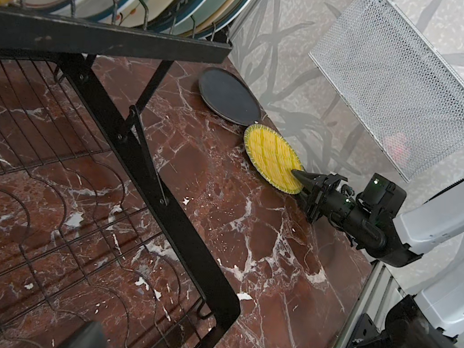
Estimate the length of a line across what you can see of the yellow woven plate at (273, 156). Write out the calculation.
Real size ≈ 17.7 cm
Edge pixels: (249, 127), (300, 191)
Apparent size = √((300 − 249)² + (191 − 127)²) = 82 px
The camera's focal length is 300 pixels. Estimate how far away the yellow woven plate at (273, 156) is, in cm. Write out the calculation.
Distance = focal length × real size / apparent size = 300 × 17.7 / 82 = 64.8 cm
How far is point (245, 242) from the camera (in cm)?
50.4
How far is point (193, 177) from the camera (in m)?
0.509
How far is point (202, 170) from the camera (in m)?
0.533
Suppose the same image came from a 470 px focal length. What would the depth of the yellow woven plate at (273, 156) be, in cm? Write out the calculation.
Distance = focal length × real size / apparent size = 470 × 17.7 / 82 = 101.5 cm
